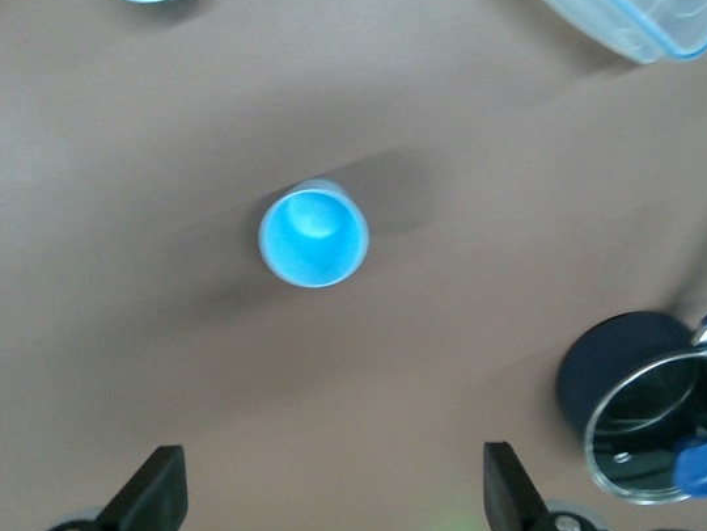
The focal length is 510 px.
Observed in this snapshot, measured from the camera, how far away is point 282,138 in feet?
1.41

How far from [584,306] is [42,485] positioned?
0.61 meters

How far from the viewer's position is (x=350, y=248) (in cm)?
40.8

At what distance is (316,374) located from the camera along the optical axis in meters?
0.52

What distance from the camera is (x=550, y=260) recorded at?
0.48 metres

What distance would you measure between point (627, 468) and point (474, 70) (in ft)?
1.38

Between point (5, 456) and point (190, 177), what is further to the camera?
point (5, 456)

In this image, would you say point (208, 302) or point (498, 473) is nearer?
point (498, 473)

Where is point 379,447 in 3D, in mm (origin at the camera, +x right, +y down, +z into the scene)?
(28, 201, 558)

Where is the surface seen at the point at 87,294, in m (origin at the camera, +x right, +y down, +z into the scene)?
(-0.249, 0.027, 0.479)

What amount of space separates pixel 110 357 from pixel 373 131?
33.6cm

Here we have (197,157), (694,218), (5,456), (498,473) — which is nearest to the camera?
(498,473)

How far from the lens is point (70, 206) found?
446 mm

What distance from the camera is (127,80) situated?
0.41 meters

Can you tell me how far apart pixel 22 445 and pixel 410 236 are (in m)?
0.46

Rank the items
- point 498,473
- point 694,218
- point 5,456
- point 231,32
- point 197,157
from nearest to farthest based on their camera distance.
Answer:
1. point 498,473
2. point 231,32
3. point 197,157
4. point 694,218
5. point 5,456

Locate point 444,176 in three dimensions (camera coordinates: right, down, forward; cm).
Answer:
(8.0, -7.9, 44.5)

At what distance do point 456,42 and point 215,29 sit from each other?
0.19 metres

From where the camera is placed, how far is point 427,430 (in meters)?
0.55

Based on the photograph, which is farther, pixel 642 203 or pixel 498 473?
pixel 642 203

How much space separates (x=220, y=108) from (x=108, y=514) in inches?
14.13

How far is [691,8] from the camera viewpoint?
1.138 ft

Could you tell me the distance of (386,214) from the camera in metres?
0.46
